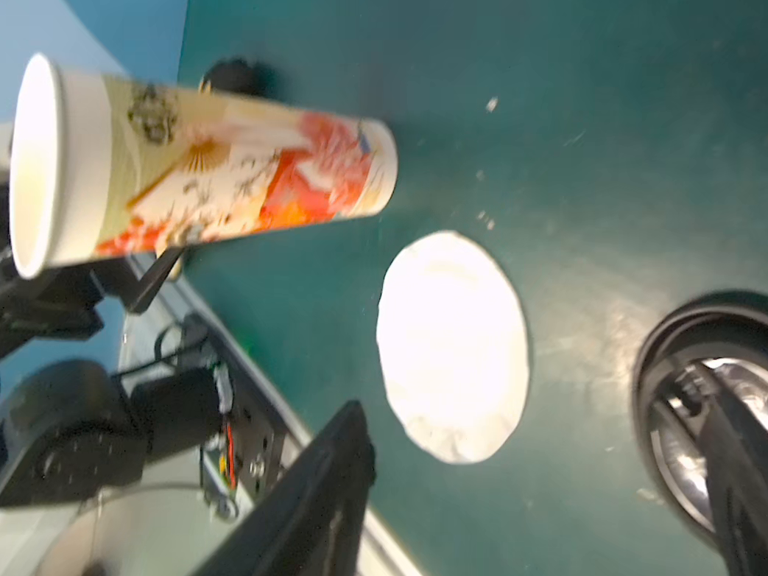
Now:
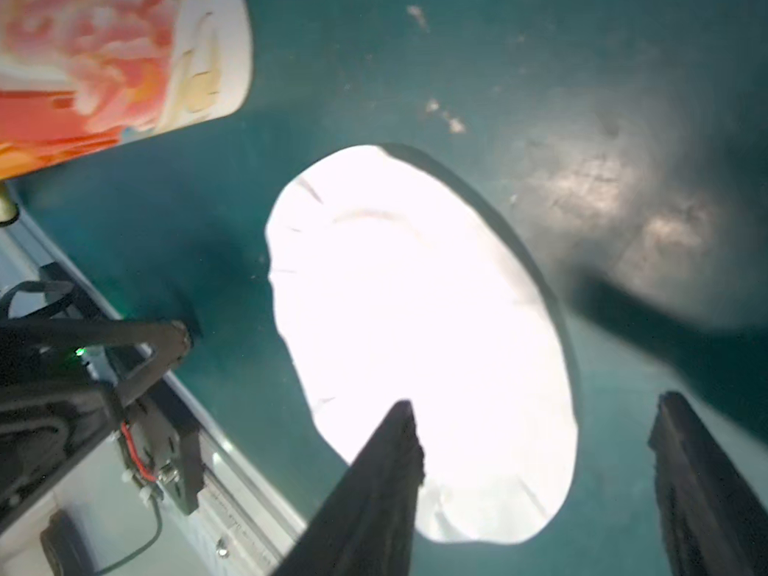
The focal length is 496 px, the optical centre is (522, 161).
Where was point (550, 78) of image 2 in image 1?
[531, 207]
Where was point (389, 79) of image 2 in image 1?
[463, 202]
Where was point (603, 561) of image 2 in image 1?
[538, 458]
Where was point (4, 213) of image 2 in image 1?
[175, 273]
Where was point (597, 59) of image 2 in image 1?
[549, 201]
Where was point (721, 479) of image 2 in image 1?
on the gripper
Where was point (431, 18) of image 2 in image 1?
[486, 178]
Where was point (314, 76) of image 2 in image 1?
[426, 197]
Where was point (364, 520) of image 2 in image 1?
on the gripper
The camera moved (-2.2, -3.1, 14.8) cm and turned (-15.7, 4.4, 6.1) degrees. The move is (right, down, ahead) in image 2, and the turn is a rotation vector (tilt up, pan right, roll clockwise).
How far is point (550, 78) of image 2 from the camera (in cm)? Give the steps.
Same point in image 1: (531, 207)
Lens distortion: small
Corrected for the turn = (531, 207) rotated by (15.7, -4.4, -6.1) degrees = (490, 71)
Shift in x = 490 − 550 = -60 px
Pixels from centre = 490 − 522 = -32 px
Depth = (focal length × move right − pixels from centre × move ahead) ÷ shift = (496 × (-2.2) − (-32) × 14.8) ÷ (-60) = (-1091.2 − (-473.6)) ÷ (-60) = -617.6 ÷ (-60) = 10.3 cm
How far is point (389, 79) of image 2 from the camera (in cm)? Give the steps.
Same point in image 1: (463, 202)
Lens distortion: small
Corrected for the turn = (463, 202) rotated by (15.7, -4.4, -6.1) degrees = (420, 73)
Shift in x = 420 − 389 = 31 px
Pixels from centre = 420 − 522 = -102 px
Depth = (focal length × move right − pixels from centre × move ahead) ÷ shift = (496 × (-2.2) − (-102) × 14.8) ÷ 31 = (-1091.2 − (-1509.6)) ÷ 31 = 418.4 ÷ 31 = 13.5 cm
